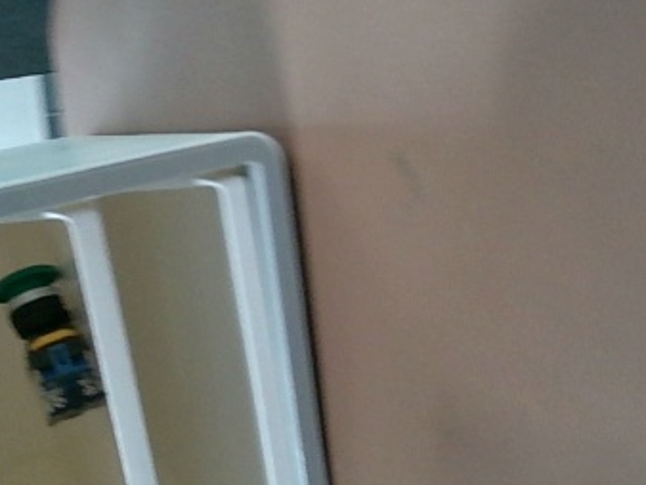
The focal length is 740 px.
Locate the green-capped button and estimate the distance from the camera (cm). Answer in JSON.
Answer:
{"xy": [35, 300], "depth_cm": 37.1}

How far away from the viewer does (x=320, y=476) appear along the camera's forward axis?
0.357 metres

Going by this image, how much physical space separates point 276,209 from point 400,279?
0.240ft

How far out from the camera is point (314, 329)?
0.342m

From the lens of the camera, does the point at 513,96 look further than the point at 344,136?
No

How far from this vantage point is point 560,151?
19.8 centimetres

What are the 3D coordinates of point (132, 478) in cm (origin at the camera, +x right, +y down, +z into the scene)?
(-8.2, 10.2, 30.9)

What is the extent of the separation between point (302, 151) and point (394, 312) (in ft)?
0.265

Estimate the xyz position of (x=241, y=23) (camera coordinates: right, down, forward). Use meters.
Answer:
(-0.037, -0.099, 0.335)

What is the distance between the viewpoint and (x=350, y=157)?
0.283 m

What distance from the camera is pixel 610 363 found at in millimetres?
198

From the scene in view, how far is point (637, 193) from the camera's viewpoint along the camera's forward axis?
18.1 centimetres

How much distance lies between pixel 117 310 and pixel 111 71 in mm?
283

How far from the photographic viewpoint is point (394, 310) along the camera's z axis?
279 millimetres

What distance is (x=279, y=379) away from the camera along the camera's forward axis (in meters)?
0.342

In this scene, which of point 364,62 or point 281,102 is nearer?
point 364,62

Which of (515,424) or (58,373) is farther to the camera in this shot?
(58,373)

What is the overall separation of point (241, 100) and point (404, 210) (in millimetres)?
126
